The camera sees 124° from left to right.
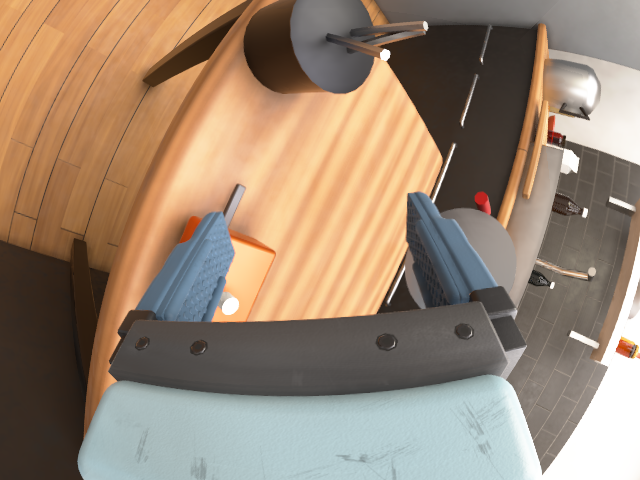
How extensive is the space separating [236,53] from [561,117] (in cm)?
226.1

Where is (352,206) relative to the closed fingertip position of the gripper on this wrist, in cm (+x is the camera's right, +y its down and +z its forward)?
(4.8, -3.9, 25.8)

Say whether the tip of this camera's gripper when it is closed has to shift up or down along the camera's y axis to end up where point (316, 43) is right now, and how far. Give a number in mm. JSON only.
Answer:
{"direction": "up", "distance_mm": 142}

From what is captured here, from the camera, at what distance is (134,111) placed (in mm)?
754

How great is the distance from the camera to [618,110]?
45.83 inches

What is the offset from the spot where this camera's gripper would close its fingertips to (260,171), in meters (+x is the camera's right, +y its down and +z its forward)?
(-0.057, -0.061, 0.134)

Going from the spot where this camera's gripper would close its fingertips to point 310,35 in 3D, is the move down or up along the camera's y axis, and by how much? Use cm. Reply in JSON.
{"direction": "up", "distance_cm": 14.5}

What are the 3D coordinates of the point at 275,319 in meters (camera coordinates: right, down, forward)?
(-0.058, 0.104, 0.377)

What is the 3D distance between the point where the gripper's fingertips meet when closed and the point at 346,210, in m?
0.257

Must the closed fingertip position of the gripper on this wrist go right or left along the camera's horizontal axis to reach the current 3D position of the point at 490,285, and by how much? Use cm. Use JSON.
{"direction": "right", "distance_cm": 5.5}

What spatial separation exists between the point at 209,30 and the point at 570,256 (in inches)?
73.76

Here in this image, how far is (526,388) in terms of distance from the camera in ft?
3.967

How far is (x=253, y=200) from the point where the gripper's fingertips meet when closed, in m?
0.158

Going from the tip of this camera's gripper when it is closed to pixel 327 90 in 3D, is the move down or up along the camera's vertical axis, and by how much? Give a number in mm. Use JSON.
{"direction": "up", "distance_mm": 113}

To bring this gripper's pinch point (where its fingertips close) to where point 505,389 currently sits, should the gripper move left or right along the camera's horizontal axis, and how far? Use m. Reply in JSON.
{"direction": "right", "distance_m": 0.038}

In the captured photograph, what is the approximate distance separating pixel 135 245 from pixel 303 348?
0.749 ft

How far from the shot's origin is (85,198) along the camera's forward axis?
2.393ft

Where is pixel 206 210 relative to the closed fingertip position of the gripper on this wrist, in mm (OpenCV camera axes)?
(-103, -19, 107)

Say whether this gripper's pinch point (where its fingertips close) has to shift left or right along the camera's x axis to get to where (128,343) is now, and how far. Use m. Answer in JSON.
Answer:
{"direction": "left", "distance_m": 0.049}

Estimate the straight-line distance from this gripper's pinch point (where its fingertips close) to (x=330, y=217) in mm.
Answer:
234
